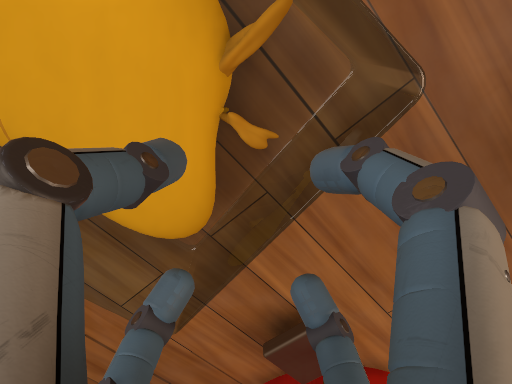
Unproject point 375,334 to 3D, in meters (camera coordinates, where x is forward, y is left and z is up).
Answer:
(0.440, -0.177, -0.212)

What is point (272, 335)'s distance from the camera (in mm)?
441

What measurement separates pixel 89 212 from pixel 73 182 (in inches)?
0.46

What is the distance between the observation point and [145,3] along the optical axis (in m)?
0.188

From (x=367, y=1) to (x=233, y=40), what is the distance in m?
0.124

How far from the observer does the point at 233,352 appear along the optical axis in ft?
1.508

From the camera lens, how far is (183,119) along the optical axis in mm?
219

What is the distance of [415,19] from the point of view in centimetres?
25.2

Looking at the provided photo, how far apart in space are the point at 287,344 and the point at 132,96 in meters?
0.343

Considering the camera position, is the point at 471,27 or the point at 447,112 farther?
the point at 447,112

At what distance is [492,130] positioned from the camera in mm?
297

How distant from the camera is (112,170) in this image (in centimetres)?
7.8

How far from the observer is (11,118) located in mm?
220

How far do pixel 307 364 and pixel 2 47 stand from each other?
1.499 ft

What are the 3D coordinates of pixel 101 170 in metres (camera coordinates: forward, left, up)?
(0.074, 0.039, 0.005)

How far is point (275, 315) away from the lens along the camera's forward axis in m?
0.421

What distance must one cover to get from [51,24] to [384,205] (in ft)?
0.749

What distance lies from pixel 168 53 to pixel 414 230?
19.5cm

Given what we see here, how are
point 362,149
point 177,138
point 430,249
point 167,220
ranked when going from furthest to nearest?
point 167,220
point 177,138
point 362,149
point 430,249

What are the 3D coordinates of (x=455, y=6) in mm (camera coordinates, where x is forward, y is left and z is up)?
(248, -167, 155)

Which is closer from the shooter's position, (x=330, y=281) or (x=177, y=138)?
(x=177, y=138)

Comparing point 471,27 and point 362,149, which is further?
point 471,27

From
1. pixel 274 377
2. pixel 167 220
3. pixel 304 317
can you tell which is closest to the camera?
pixel 304 317
